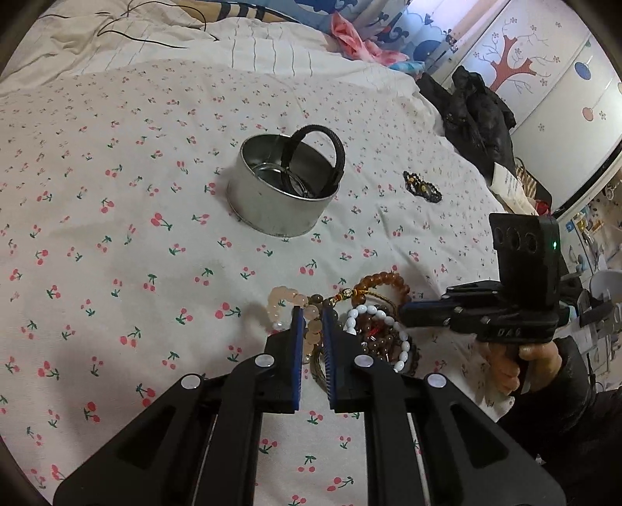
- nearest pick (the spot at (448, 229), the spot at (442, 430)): the spot at (442, 430)
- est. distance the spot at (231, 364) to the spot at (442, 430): 13.6 cm
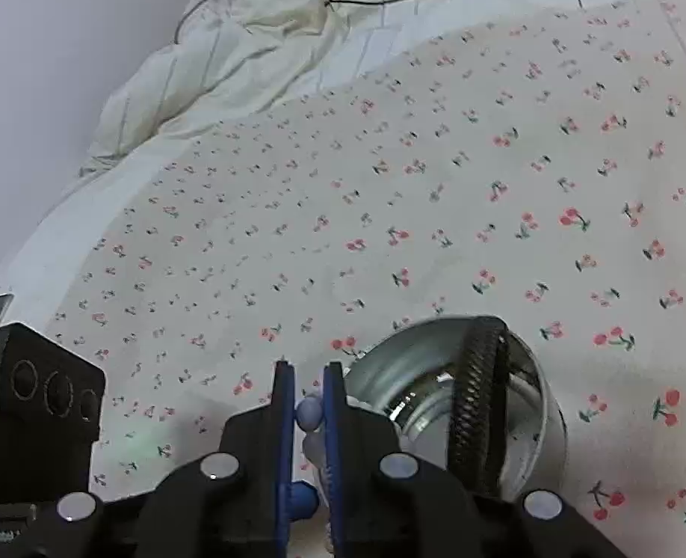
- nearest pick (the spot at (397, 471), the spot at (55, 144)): the spot at (397, 471)
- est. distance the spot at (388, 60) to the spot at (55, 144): 59.5 cm
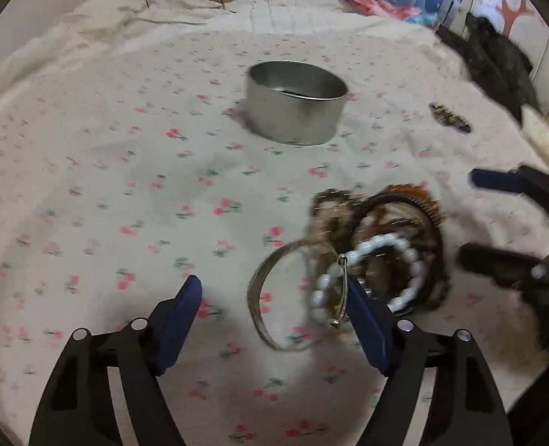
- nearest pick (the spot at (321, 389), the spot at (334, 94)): the spot at (321, 389)
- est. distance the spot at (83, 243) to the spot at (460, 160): 41.9 cm
